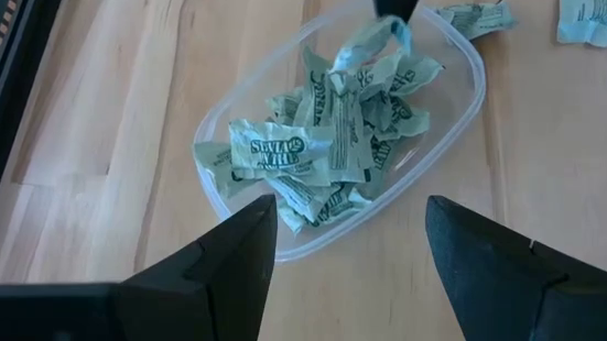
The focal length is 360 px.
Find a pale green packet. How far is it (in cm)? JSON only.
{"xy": [210, 152], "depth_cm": 18.2}
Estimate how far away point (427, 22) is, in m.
0.226
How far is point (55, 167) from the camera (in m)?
0.260
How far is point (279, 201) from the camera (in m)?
0.202
